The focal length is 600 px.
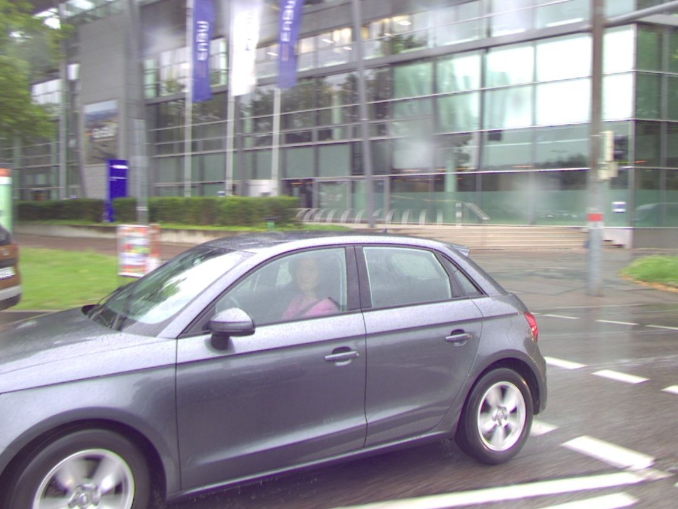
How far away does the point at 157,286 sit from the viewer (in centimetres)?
357

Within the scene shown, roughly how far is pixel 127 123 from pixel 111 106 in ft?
5.79

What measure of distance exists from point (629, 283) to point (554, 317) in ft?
16.9

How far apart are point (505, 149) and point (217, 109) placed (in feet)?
72.8

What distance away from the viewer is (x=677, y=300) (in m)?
11.9

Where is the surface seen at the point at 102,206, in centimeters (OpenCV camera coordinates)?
(-1141, -223, 2833)

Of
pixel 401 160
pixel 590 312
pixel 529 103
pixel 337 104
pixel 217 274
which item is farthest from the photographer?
pixel 401 160

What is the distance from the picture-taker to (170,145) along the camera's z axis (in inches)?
1872

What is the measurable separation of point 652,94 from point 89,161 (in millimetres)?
41238

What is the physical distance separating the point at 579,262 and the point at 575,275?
12.0ft

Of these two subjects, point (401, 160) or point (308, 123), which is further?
point (401, 160)

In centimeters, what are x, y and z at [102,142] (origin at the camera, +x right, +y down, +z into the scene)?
(-1831, -837, 4535)

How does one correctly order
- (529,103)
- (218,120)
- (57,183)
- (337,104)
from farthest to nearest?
(57,183), (218,120), (337,104), (529,103)

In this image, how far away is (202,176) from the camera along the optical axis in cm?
4139

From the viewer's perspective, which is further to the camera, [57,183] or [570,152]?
[57,183]

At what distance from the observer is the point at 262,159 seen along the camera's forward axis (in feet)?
125

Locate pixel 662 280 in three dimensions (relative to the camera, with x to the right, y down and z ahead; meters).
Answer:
(7.34, 0.55, 13.79)

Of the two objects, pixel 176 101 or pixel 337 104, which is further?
pixel 176 101

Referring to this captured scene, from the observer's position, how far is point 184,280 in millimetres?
4116

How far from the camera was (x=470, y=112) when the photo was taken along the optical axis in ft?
132

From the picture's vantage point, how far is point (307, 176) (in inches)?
1399

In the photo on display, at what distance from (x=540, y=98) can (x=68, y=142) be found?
126 ft

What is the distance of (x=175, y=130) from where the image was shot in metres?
42.5
